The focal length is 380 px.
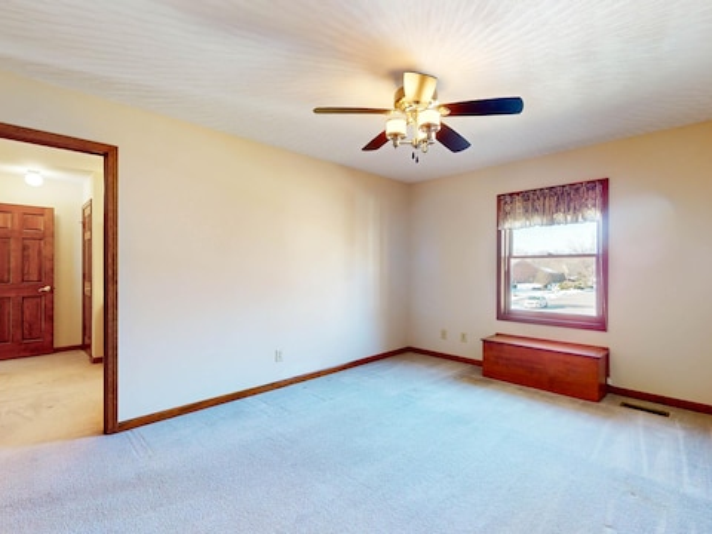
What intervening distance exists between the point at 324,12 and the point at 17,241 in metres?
5.97

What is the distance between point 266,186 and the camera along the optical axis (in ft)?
13.5

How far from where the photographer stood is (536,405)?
341 centimetres

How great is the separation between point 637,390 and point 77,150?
5.25 m

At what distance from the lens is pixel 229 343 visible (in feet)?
12.7

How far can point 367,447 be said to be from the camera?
277cm

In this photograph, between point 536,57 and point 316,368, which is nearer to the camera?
point 536,57

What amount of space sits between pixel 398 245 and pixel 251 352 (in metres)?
2.57

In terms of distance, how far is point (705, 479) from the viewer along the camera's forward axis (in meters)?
2.13

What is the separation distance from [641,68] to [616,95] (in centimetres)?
39

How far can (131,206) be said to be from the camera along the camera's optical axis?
3.29 meters

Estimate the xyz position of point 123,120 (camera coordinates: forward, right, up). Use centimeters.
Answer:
(325, -183, 116)

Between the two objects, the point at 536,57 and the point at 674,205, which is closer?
the point at 536,57

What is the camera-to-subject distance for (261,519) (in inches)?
80.4

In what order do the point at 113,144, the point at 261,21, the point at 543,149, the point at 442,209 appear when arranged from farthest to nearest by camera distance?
the point at 442,209, the point at 543,149, the point at 113,144, the point at 261,21

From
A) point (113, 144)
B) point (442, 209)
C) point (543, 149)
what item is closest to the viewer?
point (113, 144)

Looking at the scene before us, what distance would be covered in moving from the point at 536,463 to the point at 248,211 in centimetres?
330

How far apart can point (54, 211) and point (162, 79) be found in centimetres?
458

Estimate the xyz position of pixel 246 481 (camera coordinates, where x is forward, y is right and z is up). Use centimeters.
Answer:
(242, -65, -131)

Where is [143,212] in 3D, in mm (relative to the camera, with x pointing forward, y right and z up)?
(3349, -1735, 446)

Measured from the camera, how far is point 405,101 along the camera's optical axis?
2520mm

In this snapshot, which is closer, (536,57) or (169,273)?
(536,57)

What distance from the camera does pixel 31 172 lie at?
5519 millimetres
